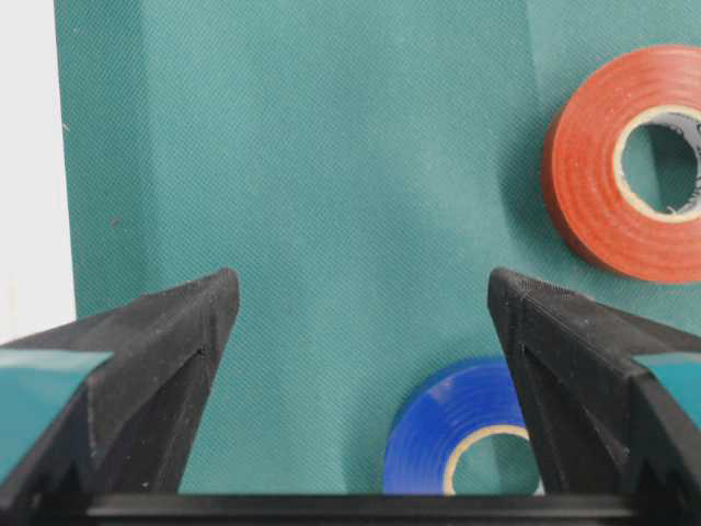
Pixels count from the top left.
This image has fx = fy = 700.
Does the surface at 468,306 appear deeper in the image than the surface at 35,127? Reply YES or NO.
YES.
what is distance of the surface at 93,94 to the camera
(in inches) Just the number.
9.4
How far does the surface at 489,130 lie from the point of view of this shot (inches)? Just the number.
9.2
